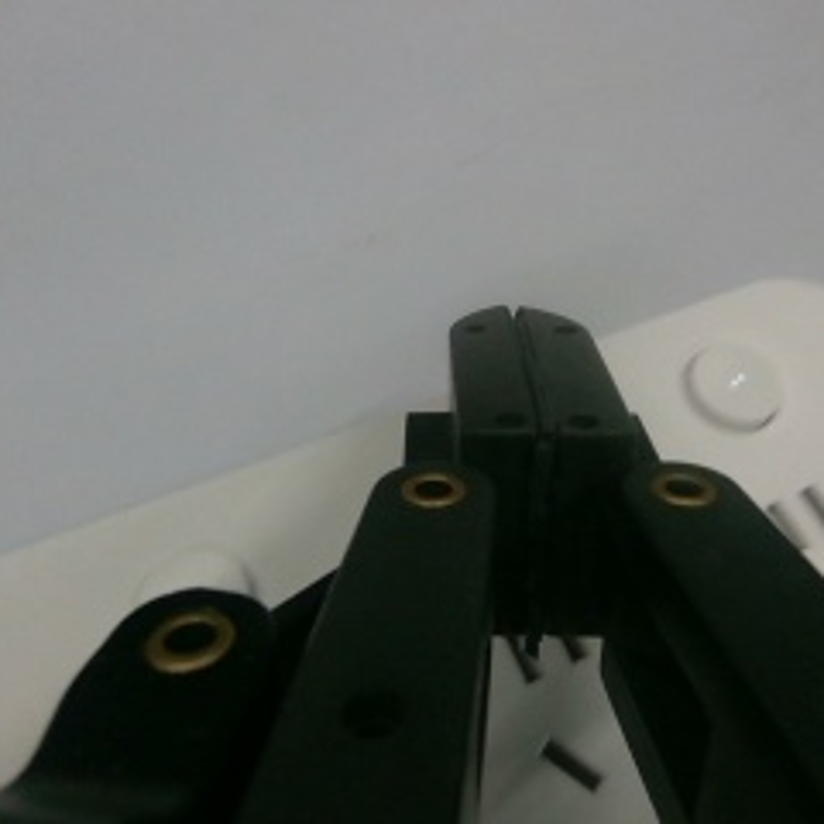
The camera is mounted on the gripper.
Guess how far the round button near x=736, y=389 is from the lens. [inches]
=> 4.6 in
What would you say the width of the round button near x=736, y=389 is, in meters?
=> 0.015 m
